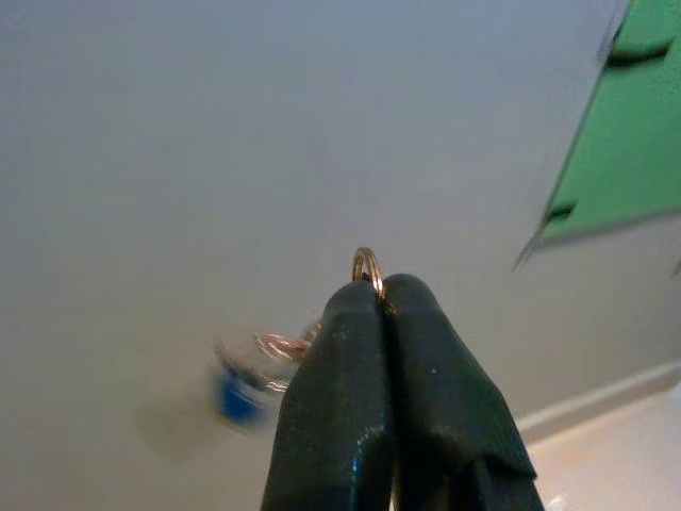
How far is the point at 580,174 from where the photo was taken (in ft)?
1.50

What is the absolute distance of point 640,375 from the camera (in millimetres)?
865

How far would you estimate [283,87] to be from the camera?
0.29 meters

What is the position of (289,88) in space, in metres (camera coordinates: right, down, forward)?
(-0.037, -0.117, 0.294)

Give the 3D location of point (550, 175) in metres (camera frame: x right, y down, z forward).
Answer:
(0.212, -0.087, 0.443)

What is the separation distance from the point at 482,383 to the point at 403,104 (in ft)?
1.00

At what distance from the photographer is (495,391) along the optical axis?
6.4cm

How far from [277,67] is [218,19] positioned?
4.5 centimetres

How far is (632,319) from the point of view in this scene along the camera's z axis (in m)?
0.74

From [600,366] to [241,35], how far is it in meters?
0.84

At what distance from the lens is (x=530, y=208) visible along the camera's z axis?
0.46m

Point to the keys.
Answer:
(246, 385)

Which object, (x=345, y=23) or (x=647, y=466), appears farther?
(x=647, y=466)

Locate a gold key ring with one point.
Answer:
[366, 263]

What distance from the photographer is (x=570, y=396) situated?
0.83 m

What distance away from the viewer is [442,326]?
0.07 meters

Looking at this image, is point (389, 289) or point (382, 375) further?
point (389, 289)

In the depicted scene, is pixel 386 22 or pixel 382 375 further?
pixel 386 22

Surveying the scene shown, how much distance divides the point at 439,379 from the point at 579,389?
3.001ft
